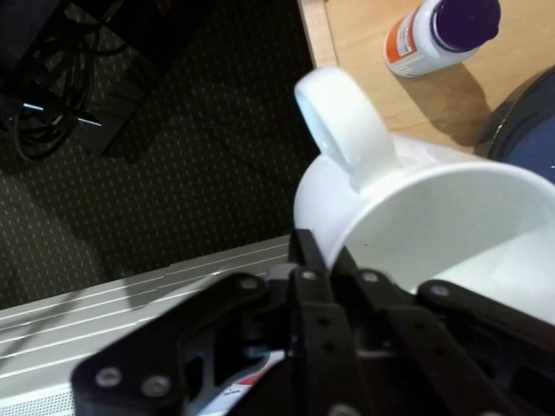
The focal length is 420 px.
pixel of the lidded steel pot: no lidded steel pot in this image
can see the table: yes
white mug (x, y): (452, 220)
